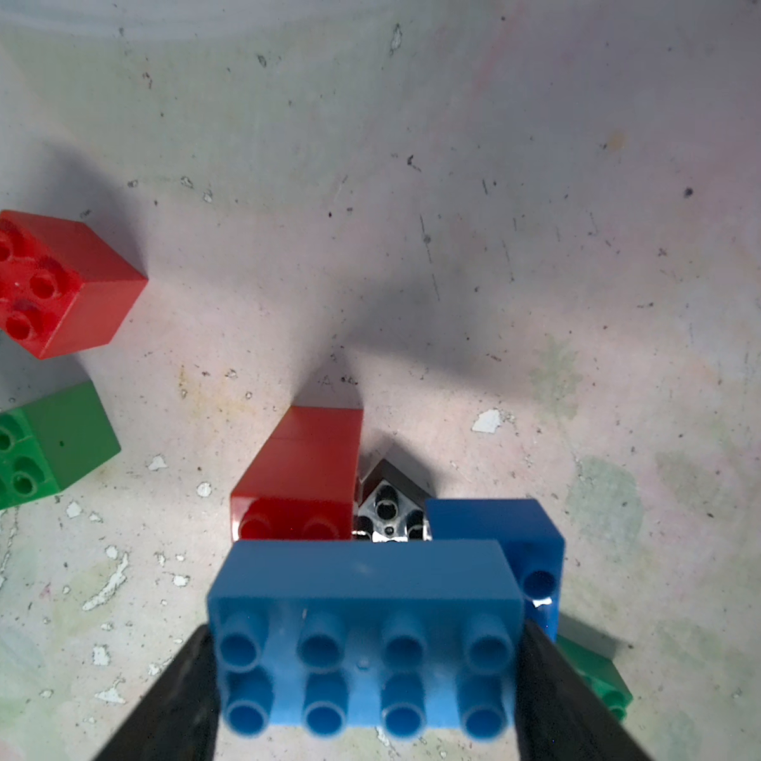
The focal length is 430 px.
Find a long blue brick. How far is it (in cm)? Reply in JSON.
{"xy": [381, 667], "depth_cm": 7.7}
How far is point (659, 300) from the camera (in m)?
0.17
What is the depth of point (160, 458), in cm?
19.7
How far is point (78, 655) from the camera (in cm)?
22.3
